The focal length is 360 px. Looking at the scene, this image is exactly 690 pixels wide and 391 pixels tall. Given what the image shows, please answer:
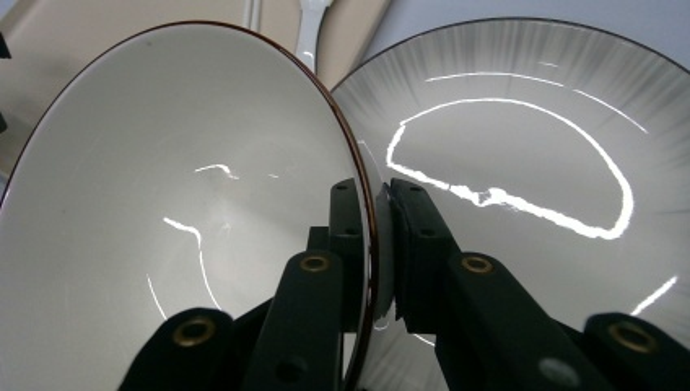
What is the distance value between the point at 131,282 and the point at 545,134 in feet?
0.722

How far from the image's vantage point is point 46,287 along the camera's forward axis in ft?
0.532

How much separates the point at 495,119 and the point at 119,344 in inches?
8.49

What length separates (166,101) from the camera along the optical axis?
6.32 inches

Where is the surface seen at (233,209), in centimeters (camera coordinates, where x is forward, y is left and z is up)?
(18.9, 5.9, -0.7)

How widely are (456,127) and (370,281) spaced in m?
0.130

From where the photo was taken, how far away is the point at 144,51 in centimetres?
13.0

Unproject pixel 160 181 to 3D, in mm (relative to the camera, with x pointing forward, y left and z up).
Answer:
(181, 94, 7)

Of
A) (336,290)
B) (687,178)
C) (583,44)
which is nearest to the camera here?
(336,290)

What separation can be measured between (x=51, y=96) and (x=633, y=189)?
40.6cm

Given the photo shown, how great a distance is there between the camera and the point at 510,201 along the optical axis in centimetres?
16.7

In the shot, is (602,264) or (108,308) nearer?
(602,264)

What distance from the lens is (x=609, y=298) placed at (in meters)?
0.146

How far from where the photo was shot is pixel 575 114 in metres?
0.166

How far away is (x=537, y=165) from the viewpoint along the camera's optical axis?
16.8 centimetres

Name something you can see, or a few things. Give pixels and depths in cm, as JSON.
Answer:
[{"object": "plate", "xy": [523, 137], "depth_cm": 17.3}, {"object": "bowl", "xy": [165, 214], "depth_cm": 18.6}]

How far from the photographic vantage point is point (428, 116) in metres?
0.189

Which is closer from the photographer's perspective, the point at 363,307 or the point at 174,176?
the point at 363,307
